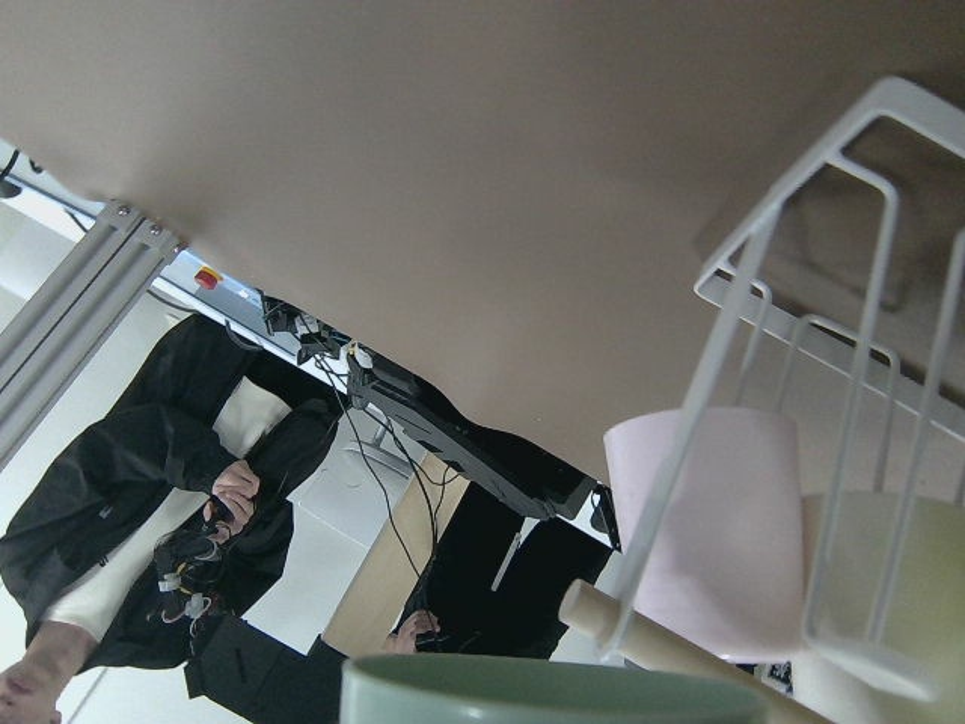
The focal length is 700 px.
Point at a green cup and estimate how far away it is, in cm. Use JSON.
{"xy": [624, 697], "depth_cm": 17.3}
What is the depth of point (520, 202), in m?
0.354
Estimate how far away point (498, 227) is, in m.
0.383
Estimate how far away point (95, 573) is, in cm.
141.7
